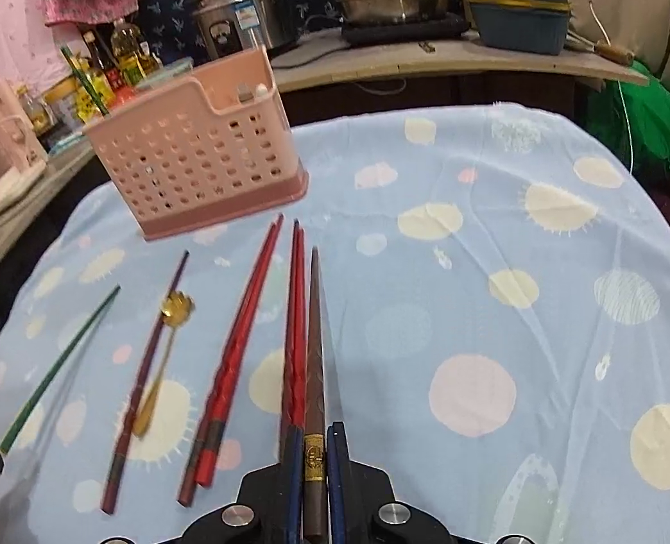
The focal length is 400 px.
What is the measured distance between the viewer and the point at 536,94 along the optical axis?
0.69m

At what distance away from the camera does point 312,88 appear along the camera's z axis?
72.2cm

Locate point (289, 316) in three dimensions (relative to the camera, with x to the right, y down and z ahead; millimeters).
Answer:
(-30, 29, 259)

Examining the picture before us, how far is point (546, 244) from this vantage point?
254mm

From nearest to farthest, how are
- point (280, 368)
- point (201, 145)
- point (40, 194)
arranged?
point (280, 368), point (201, 145), point (40, 194)

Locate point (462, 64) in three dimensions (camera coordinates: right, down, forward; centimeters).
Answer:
(21.8, -36.5, 59.6)

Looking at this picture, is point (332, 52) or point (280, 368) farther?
point (332, 52)

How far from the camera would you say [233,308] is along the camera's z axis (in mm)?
281

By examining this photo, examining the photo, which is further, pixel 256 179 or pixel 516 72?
pixel 516 72

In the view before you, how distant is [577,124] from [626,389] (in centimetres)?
80.6

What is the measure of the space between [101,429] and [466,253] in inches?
11.13

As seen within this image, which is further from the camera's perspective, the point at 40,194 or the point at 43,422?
the point at 40,194

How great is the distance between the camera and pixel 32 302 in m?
0.38

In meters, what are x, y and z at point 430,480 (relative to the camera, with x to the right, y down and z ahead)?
(0.045, 0.094, 0.161)

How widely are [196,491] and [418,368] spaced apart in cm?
14.0

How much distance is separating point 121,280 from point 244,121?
19.2 centimetres

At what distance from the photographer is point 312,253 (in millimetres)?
300

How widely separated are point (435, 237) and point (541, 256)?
0.257 ft

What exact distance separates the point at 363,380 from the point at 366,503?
13.8 centimetres

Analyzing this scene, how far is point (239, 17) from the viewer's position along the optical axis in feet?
2.65

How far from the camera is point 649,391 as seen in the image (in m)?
0.16

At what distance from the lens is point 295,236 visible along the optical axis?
12.76 inches

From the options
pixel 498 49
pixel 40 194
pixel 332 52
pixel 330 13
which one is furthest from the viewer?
pixel 330 13
